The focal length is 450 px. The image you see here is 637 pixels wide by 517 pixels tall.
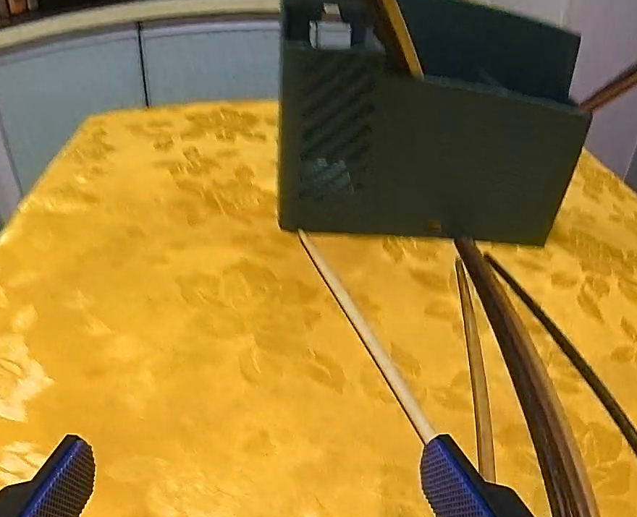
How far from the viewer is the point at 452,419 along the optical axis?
0.195m

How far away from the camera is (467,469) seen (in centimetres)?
9.2

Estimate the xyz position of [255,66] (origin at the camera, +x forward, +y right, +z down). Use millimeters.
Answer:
(893, -122, -416)

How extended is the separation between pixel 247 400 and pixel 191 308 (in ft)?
0.226

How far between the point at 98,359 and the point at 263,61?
0.835 meters

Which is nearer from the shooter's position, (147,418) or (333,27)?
(147,418)

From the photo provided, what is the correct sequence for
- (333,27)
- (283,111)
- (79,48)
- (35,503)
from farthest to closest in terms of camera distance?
1. (79,48)
2. (283,111)
3. (333,27)
4. (35,503)

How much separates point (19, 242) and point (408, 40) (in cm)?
29.3

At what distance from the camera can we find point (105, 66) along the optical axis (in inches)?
32.11

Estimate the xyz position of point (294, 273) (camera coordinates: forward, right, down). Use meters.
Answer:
(0.268, -0.014, 0.009)

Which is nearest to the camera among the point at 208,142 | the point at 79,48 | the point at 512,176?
the point at 512,176

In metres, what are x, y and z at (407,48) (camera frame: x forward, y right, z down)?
(0.224, 0.052, -0.117)

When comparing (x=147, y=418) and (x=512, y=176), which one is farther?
(x=512, y=176)

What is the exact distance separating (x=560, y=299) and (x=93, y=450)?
0.295 metres

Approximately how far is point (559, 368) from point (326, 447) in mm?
147

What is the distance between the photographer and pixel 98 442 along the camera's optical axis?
0.166m

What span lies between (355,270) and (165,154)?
22.5 cm

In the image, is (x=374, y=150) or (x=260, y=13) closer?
(x=374, y=150)

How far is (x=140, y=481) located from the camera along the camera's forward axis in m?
0.155

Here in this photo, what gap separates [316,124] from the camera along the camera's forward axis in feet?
0.836

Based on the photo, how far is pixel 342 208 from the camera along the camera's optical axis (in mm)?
294

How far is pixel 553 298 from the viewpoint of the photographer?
27.6 centimetres

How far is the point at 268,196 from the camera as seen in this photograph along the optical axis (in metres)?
0.338
